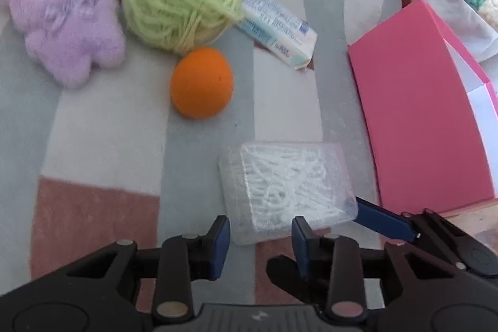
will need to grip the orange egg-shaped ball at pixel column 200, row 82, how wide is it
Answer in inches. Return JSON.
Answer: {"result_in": 1.5}
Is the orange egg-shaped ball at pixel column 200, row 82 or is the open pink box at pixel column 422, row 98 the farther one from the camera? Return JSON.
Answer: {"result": "open pink box"}
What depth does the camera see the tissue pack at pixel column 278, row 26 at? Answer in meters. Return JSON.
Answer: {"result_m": 0.241}
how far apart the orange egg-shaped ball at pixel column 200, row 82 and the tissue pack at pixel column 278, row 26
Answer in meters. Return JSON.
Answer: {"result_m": 0.113}
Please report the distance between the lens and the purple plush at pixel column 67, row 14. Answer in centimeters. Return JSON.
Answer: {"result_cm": 13.2}
